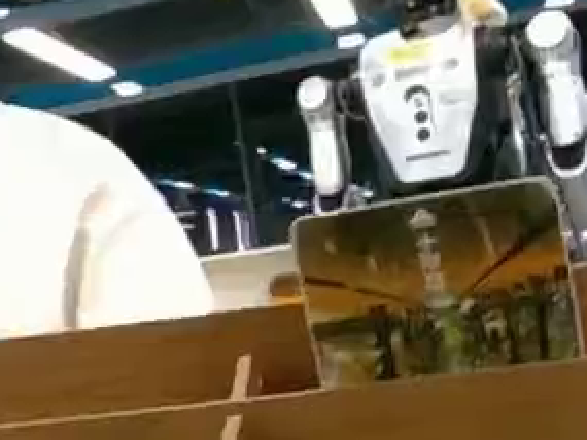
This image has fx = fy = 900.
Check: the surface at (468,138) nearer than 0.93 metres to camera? no
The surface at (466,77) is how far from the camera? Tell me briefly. 1.98 metres or so.
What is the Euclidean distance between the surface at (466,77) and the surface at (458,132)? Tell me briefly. About 0.12 metres.
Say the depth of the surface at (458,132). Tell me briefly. Roughly 1.99 metres from the viewpoint.
